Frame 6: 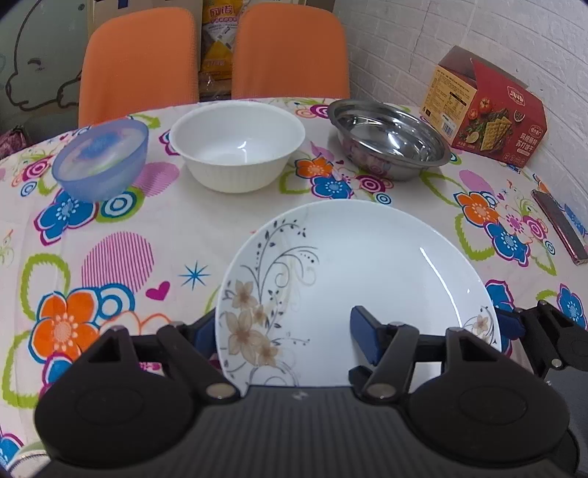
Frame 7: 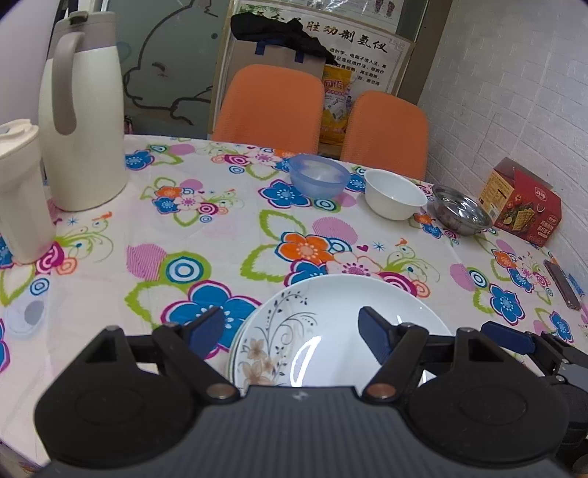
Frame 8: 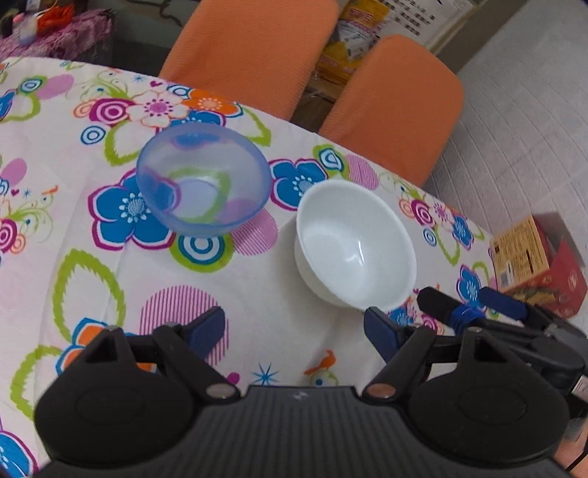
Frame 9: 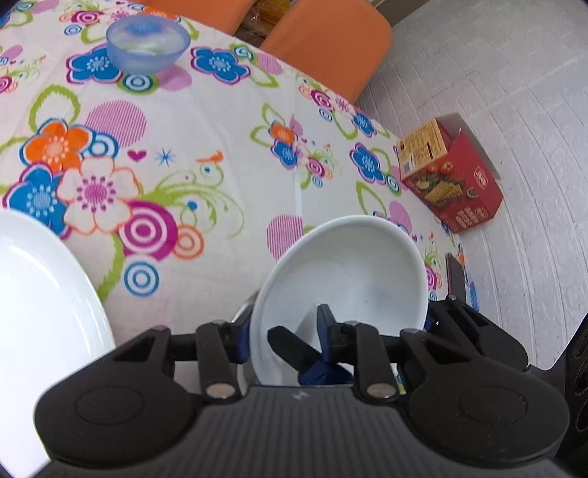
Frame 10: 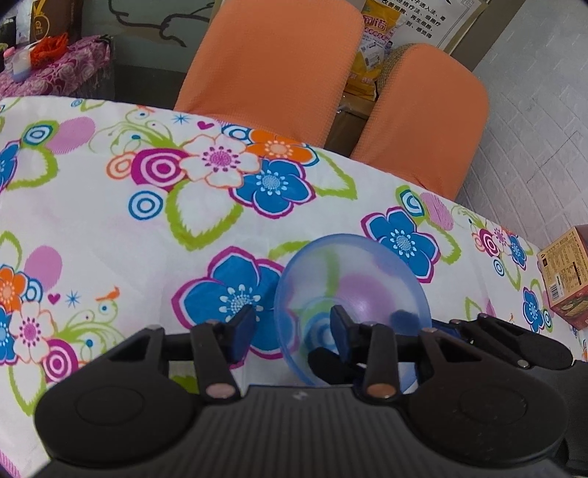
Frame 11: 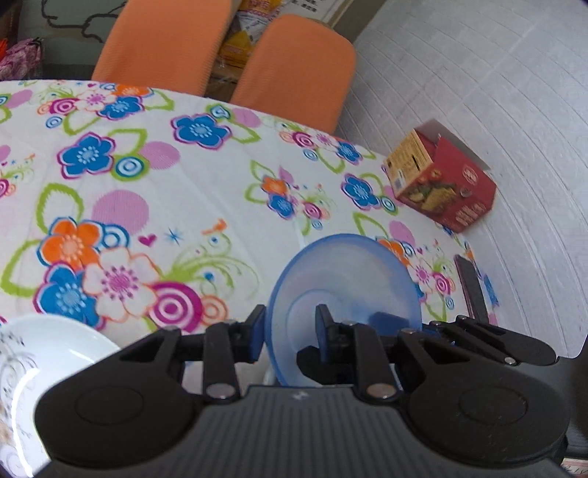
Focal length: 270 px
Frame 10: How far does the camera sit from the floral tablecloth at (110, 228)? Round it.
16 centimeters.

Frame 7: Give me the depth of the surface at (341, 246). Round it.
35 centimeters.

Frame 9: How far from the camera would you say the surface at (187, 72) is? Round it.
26 centimeters.

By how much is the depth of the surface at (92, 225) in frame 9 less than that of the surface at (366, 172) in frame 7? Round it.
29 centimeters.

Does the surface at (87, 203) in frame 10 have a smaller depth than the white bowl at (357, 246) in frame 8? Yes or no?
Yes.

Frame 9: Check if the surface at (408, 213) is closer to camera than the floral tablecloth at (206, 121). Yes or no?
No.

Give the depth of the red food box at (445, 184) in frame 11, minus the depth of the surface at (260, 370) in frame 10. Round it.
33 centimeters.

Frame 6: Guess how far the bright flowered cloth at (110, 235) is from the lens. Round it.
18 centimeters.

